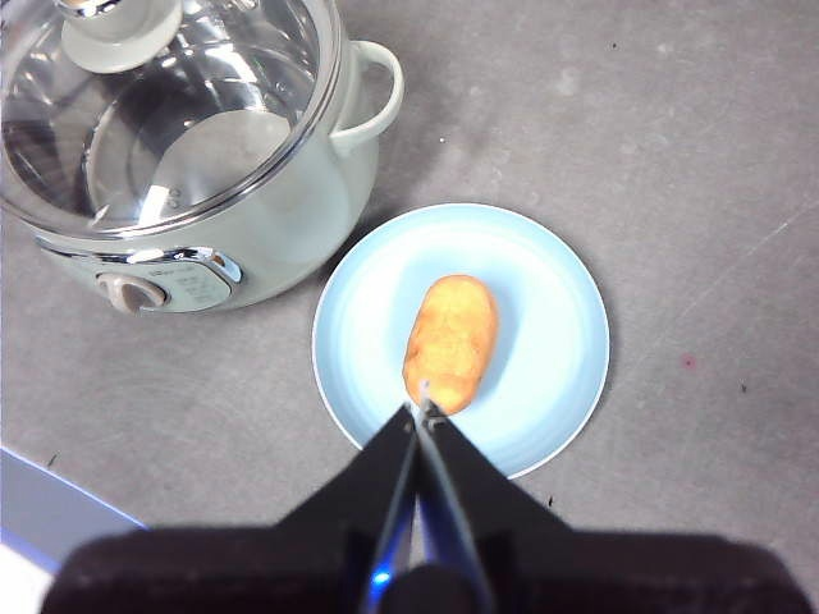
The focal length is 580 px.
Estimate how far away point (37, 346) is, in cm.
44.6
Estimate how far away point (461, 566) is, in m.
0.082
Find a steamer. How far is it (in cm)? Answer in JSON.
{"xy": [193, 142], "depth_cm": 47.2}
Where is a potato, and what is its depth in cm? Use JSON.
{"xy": [451, 338], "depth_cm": 35.6}
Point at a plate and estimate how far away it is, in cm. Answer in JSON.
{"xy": [550, 308], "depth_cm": 41.2}
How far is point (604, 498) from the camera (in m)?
0.372
